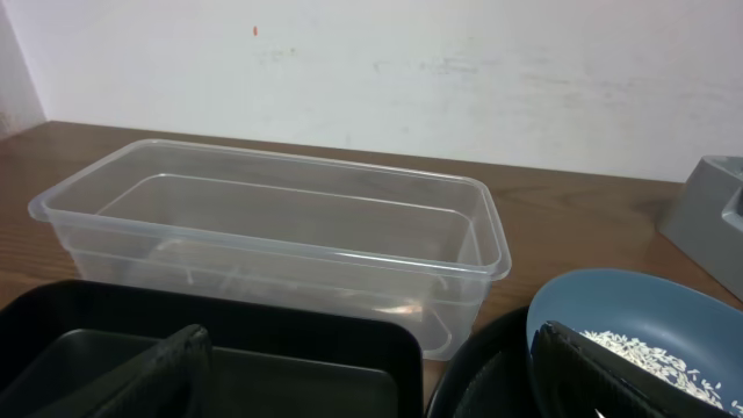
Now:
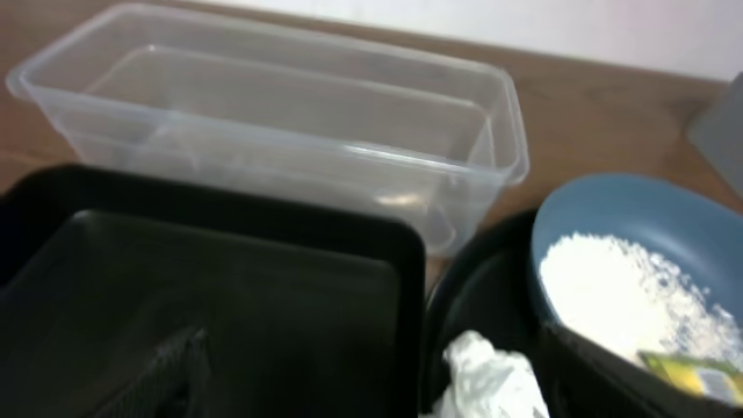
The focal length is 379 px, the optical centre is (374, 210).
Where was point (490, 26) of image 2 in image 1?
[465, 145]
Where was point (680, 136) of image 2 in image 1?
[654, 232]
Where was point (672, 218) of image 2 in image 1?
[663, 310]
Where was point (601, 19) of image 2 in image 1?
[561, 136]
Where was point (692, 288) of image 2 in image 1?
[703, 384]
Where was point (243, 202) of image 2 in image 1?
[238, 313]
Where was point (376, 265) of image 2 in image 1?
[373, 374]
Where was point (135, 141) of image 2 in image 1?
[138, 256]
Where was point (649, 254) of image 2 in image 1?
[650, 350]
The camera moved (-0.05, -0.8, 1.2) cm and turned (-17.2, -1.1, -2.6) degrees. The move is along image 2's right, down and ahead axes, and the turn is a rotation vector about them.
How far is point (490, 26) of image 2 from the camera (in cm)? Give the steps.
Match in image 1: (465, 145)
Lens distortion: small
With the camera's turn undone = (465, 145) rotated by (17.2, 1.1, 2.6) degrees = (489, 22)
Parallax in y = 22 - 26 = -4 px, too small to triangulate
Estimated depth ≈ 53.1 cm
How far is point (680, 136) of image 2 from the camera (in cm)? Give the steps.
Match in image 1: (654, 232)
Lens distortion: small
With the camera's turn undone = (654, 232) rotated by (17.2, 1.1, 2.6) degrees = (673, 129)
Parallax in x = 673 - 680 = -7 px, too small to triangulate
Estimated depth ≈ 44.8 cm
